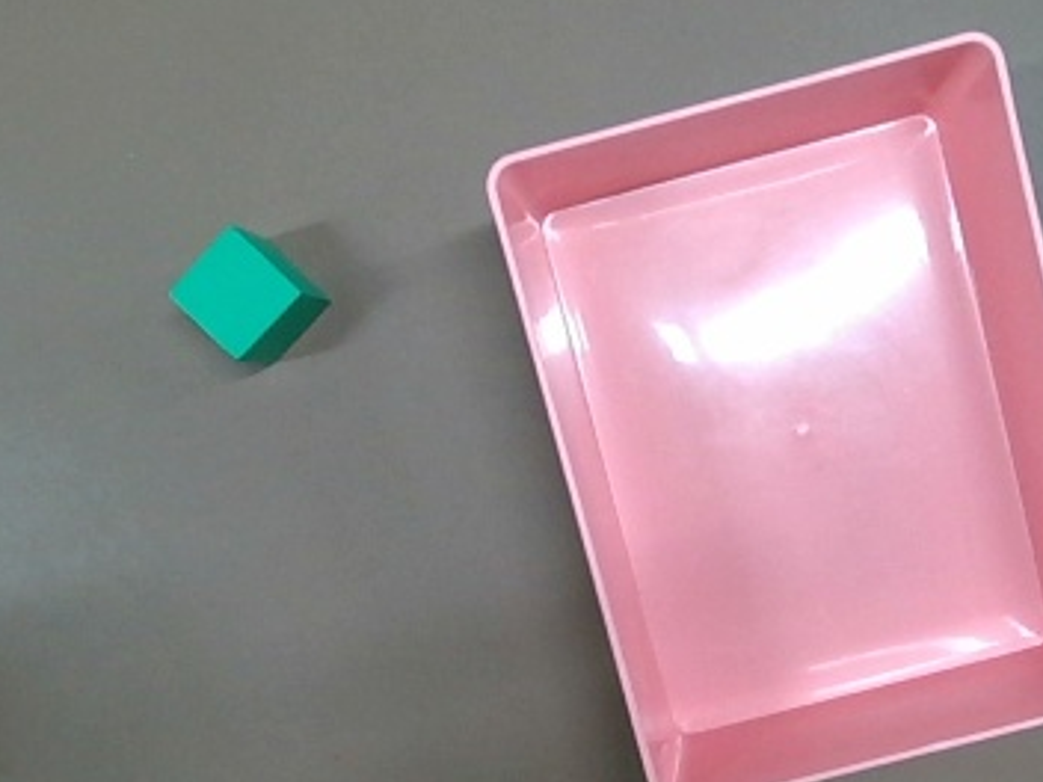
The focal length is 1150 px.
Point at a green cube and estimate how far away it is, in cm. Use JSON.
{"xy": [247, 291], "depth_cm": 57.4}
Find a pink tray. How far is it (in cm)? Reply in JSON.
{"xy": [786, 285], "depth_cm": 62.2}
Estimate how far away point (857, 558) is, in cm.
64.2
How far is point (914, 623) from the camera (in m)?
0.647
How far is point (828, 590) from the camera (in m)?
0.645
